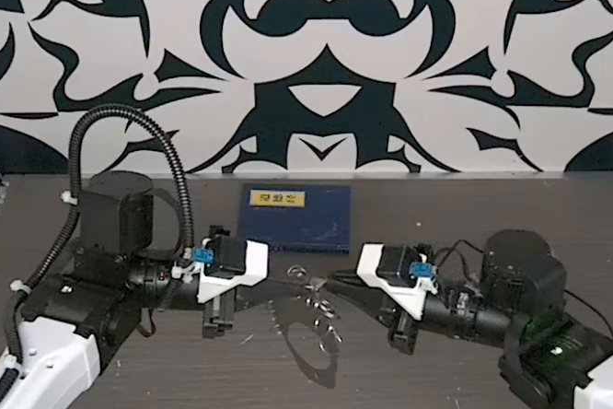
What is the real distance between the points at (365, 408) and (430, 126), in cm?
50.9
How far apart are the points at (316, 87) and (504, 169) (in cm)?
38.5
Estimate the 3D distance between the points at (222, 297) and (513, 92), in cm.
72.8
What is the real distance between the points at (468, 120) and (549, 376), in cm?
68.7
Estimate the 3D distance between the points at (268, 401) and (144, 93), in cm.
54.0
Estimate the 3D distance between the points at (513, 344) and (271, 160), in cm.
72.1
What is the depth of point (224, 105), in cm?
115.5
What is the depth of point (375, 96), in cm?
114.5
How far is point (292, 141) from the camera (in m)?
1.22
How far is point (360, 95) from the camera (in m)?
1.15
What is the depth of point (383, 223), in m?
1.14
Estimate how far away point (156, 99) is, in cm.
114.2
